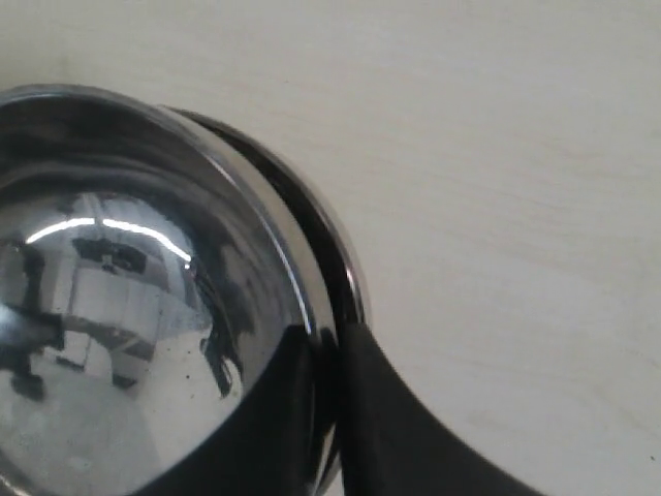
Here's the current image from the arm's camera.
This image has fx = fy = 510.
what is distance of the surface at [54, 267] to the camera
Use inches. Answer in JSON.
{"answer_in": 5.5}

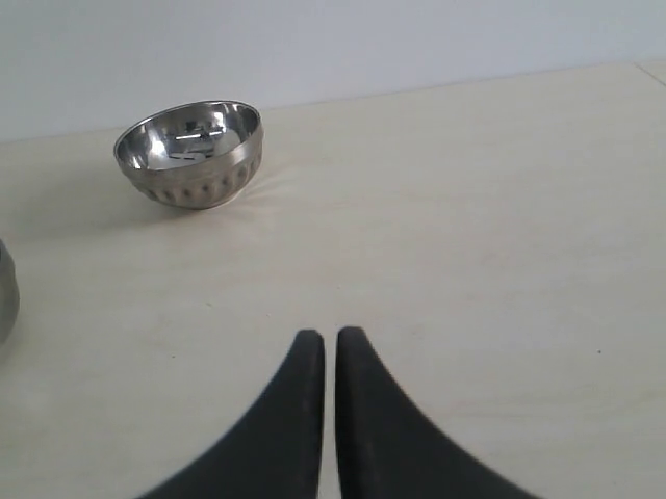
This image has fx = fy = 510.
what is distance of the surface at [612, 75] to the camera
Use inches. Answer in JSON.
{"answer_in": 24.6}

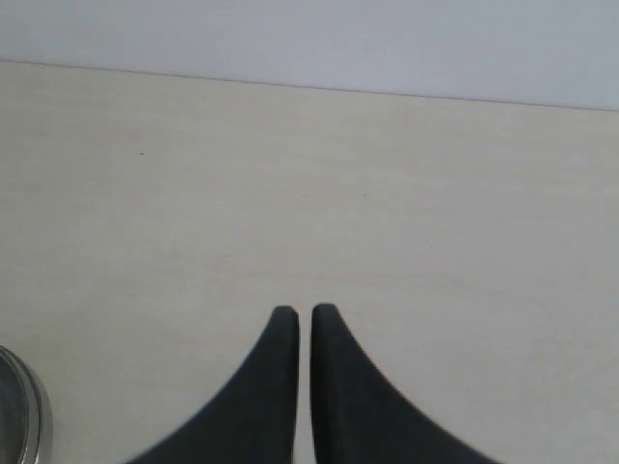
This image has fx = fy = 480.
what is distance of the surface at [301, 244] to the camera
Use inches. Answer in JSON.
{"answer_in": 17.4}

